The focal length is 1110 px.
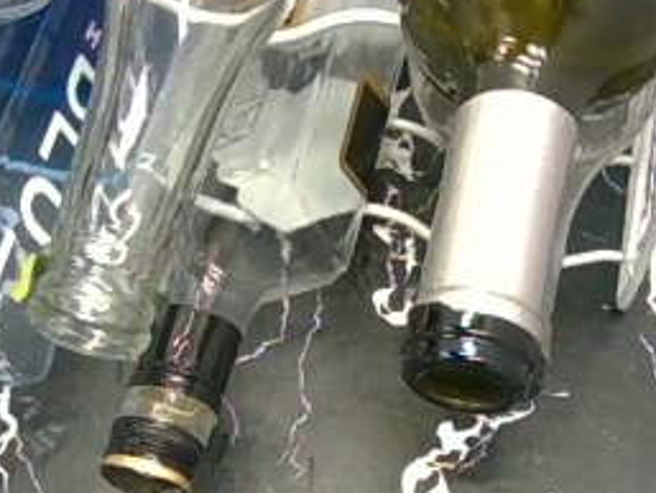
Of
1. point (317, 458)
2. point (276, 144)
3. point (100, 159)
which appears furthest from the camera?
point (317, 458)

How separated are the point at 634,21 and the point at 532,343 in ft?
0.283

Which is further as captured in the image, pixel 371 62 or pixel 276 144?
pixel 371 62

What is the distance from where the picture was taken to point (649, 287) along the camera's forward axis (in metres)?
0.408

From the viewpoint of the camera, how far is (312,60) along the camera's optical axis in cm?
35.7

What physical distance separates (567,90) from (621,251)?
153mm

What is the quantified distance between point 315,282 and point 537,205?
138 millimetres

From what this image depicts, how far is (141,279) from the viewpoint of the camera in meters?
0.256

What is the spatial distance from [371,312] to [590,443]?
90 millimetres

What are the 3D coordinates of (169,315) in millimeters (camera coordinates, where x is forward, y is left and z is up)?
(341, 49, -22)

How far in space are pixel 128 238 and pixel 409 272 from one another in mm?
173

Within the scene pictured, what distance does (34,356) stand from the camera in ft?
1.168

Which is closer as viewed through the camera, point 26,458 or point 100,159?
point 100,159

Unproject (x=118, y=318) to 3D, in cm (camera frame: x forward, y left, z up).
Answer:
(25.2, 4.8, -1.7)

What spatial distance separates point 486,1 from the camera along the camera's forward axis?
0.884ft

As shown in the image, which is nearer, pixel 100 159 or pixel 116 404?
pixel 100 159

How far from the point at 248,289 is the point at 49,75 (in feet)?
0.338

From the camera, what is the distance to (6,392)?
38.8 centimetres

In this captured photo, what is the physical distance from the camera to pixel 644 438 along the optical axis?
1.234ft

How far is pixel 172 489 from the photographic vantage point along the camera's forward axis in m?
0.320

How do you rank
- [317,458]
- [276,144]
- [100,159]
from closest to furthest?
[100,159] < [276,144] < [317,458]

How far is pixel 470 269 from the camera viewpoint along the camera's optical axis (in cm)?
23.7

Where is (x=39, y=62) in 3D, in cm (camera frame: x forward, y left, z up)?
(37.8, 9.7, 6.1)
